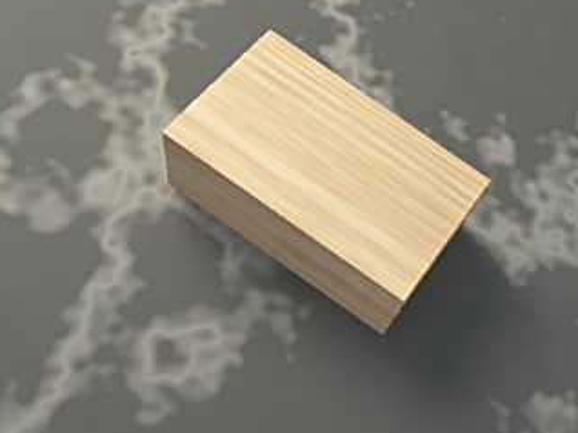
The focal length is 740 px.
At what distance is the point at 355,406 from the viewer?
0.224 meters

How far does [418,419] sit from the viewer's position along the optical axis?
22.4cm

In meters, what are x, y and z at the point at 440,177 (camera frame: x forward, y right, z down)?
(0.229, 0.048, -0.012)

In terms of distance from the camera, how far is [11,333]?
22.7 cm

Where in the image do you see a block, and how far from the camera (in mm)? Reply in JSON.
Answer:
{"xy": [320, 179], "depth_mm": 225}

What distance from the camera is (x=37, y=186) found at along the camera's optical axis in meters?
0.250

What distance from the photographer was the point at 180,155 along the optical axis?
0.232 meters

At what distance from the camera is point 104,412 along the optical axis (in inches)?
8.60

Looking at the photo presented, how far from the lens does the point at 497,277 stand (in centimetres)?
24.9

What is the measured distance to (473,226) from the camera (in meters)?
0.258
